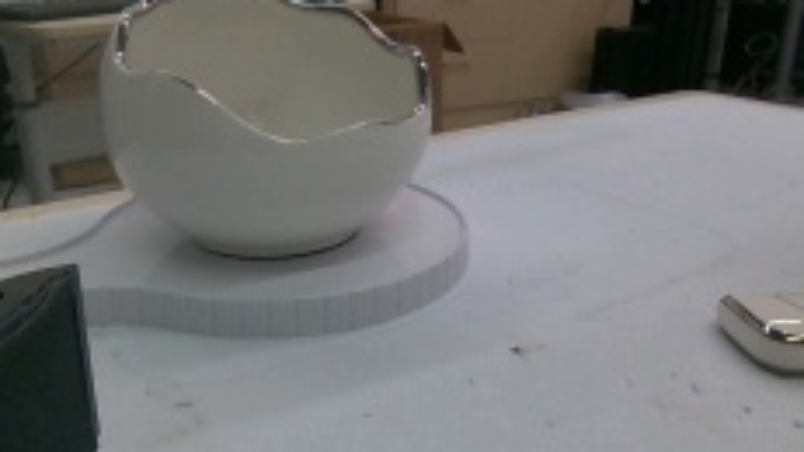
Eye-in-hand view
Looking at the picture, what's the actual width of the white bowl @ [266, 102] (cm)?
Probably around 12.1 centimetres.
What's the depth to the white bowl @ [266, 102] (cm)?
35.7 centimetres from the camera.
